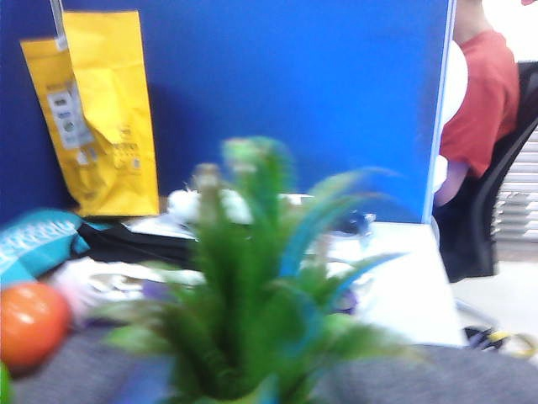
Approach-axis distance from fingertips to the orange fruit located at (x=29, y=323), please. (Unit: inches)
6.4 inches

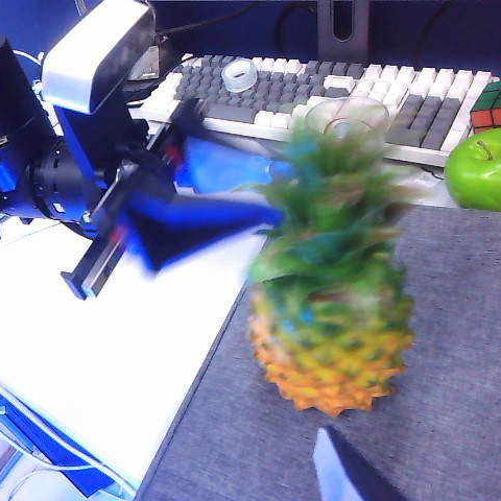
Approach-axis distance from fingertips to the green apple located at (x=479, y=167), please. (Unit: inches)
13.6 inches

